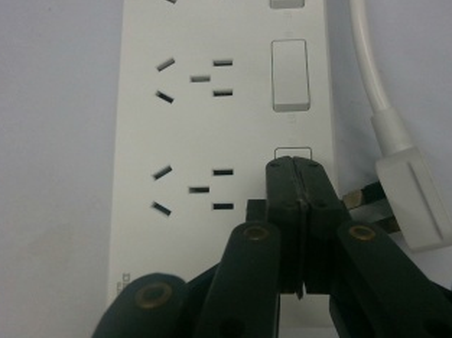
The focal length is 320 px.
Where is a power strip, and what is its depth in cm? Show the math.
Location: (224, 98)
Edges: (116, 146), (332, 146)
Apparent size = 332 − 116 = 216 px
Physical size ≈ 8.5 cm
Depth = focal length × physical size / apparent size = 320 × 8.5 / 216 = 12.6 cm
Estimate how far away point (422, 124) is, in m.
0.141
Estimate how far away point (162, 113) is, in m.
0.125
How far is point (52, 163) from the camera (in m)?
0.150
